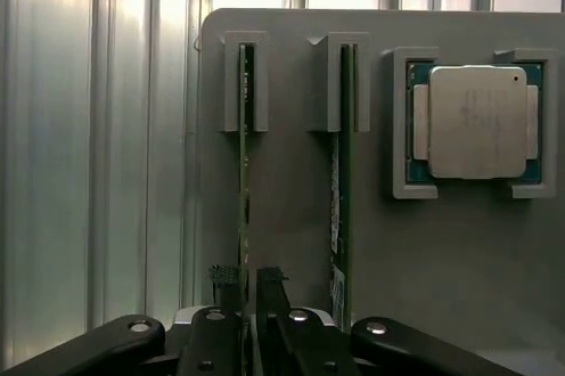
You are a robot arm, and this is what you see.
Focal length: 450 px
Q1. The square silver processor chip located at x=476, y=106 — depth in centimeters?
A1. 16.8 centimeters

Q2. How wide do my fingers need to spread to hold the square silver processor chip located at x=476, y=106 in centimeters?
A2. 3.8 centimeters

